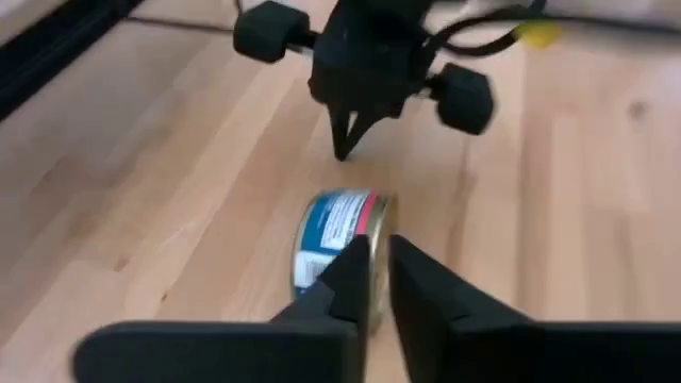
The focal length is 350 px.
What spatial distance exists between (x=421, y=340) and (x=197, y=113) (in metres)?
0.356

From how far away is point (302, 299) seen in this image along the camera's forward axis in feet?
0.215

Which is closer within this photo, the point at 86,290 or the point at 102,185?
the point at 86,290

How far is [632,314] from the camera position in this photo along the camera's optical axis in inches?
8.61

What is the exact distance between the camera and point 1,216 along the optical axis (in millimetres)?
303

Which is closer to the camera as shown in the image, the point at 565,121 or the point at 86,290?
the point at 86,290

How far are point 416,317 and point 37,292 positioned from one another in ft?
1.037

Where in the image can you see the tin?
(335,239)

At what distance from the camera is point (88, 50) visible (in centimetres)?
44.6

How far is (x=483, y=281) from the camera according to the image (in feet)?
0.783

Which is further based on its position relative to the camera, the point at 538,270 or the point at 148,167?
the point at 148,167

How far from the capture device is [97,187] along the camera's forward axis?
0.314 m

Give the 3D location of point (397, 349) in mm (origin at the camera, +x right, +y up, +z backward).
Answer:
(34, -99, -219)

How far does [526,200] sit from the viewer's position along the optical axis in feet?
0.889

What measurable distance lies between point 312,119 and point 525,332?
0.323 m

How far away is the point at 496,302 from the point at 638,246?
25.6 cm

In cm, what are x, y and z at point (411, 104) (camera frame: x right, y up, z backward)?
(6.7, 8.9, -34.2)

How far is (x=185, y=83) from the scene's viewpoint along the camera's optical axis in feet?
1.283
